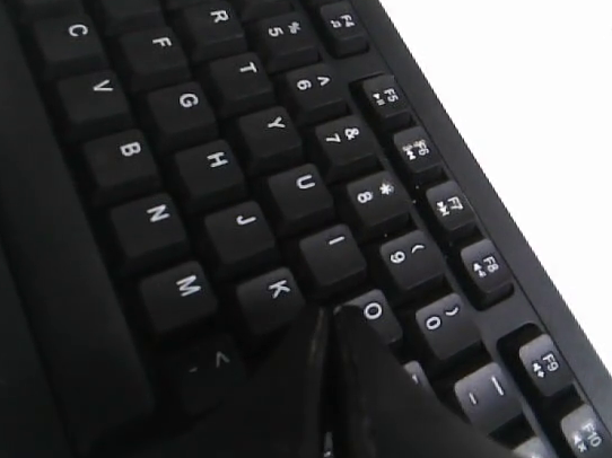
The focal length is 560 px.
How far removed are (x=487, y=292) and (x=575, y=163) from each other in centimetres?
9.3

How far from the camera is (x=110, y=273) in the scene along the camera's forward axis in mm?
130

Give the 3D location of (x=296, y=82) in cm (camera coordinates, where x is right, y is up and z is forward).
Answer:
(-0.3, 4.2, 15.9)

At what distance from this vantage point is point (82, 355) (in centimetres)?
12.1

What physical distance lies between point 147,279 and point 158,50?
0.065 m

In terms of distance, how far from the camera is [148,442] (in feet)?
0.387

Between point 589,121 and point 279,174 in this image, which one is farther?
point 589,121

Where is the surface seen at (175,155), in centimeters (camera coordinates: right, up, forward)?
(-3.3, 1.9, 14.2)

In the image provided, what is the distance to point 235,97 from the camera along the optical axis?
0.501ft

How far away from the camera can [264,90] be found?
0.156 m

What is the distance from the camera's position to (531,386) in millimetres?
142

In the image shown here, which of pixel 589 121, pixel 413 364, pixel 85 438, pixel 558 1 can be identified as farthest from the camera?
pixel 558 1

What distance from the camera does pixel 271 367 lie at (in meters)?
0.088

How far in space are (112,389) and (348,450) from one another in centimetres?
6.2

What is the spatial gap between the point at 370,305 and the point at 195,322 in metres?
0.043

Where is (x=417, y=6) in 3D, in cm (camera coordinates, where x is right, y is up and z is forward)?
(4.4, 8.8, 21.8)

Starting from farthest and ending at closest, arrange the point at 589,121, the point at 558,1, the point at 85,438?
the point at 558,1
the point at 589,121
the point at 85,438

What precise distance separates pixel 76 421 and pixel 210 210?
0.181 feet

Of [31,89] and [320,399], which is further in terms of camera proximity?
[31,89]

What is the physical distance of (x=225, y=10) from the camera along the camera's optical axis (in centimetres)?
16.3

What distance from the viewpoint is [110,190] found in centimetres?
13.6

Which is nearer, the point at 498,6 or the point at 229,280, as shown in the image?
the point at 229,280

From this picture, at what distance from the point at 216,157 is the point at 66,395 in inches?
2.56
